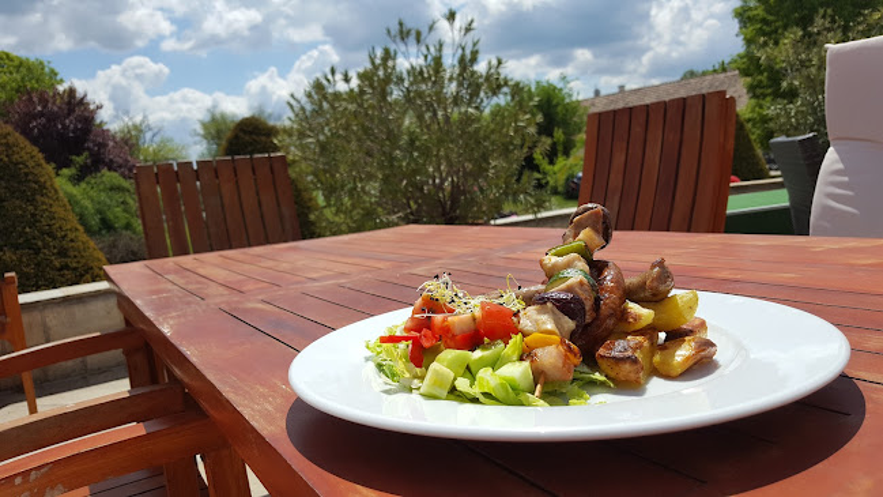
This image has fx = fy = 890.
| measured depth of the chair slat seen at <709, 162> (meters) | 2.06 |
| the chair slat seen at <709, 162> grasp width (meters) | 0.04 |
